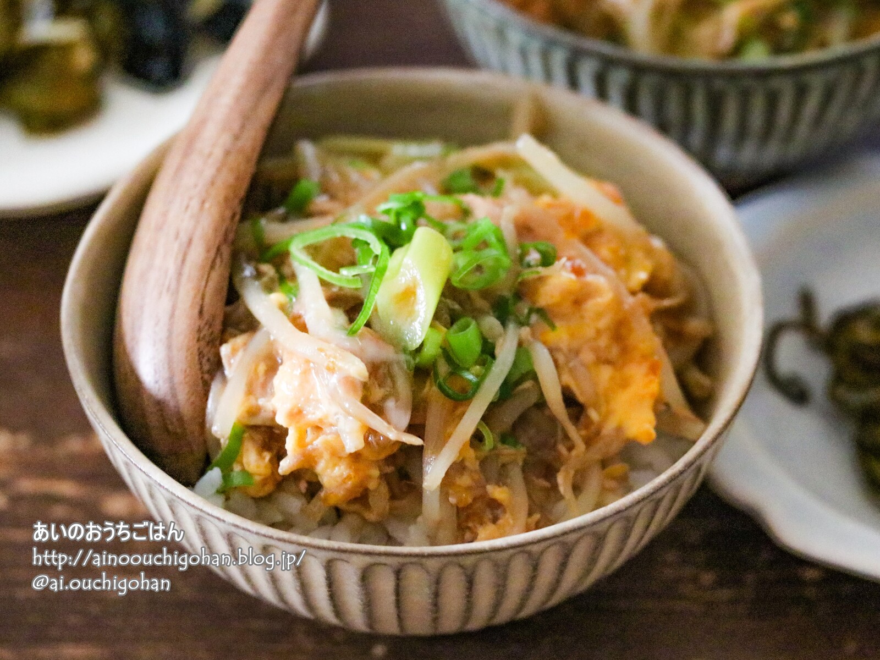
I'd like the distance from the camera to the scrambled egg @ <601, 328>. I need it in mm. About 259mm.
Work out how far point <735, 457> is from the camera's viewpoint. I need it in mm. About 283mm.
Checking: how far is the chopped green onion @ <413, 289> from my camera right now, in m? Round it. About 0.25m.
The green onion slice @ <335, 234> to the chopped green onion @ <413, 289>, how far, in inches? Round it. About 1in.
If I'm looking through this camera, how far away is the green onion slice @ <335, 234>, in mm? About 258mm.
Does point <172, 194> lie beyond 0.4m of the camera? No.
